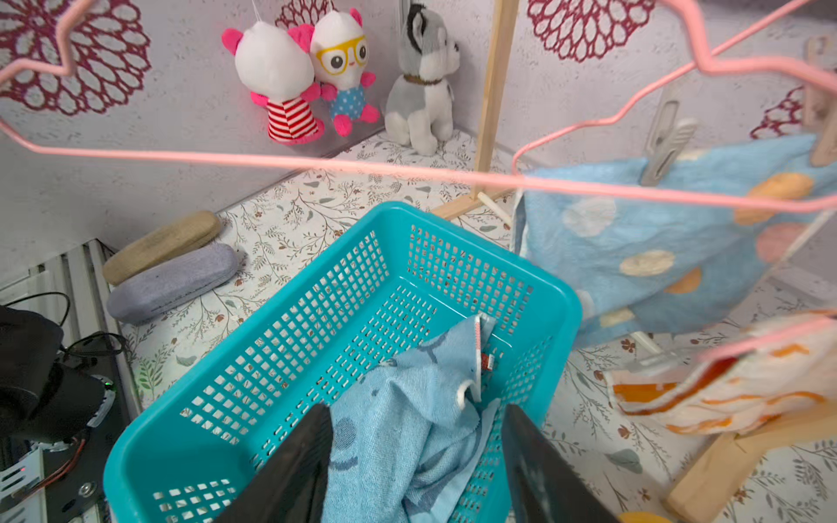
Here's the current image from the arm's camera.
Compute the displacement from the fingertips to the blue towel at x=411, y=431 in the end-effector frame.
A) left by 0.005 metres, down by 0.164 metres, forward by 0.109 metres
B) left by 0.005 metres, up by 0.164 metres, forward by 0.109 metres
A
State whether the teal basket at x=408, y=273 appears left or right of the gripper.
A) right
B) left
B
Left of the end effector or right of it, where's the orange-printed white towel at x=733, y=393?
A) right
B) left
A
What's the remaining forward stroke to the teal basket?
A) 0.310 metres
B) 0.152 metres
A
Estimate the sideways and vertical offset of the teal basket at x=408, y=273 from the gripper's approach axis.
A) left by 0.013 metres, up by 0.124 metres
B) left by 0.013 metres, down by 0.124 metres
B
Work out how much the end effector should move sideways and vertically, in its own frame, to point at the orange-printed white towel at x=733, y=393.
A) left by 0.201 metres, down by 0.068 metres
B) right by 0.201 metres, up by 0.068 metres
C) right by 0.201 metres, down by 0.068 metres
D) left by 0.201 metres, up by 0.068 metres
C
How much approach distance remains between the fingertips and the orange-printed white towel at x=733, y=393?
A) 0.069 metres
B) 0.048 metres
A
